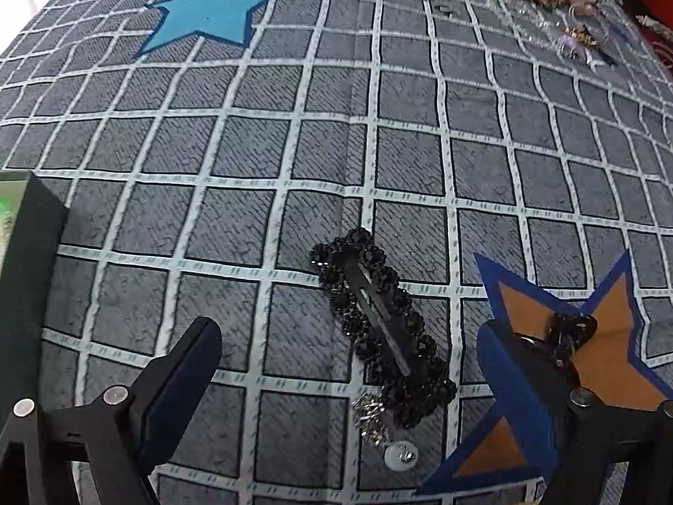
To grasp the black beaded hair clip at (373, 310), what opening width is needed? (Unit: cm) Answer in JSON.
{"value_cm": 2.7}

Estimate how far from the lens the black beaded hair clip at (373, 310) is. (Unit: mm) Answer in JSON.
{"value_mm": 135}

